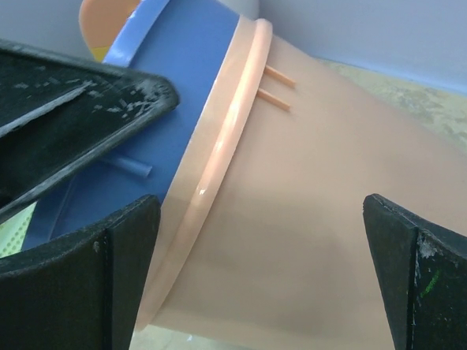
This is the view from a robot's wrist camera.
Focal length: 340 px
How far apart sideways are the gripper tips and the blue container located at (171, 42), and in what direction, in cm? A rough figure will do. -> 4 centimetres to the left
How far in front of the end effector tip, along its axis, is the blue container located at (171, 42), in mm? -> approximately 63 millimetres
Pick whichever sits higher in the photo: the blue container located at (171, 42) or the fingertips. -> the blue container located at (171, 42)
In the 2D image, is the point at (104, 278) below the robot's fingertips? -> yes
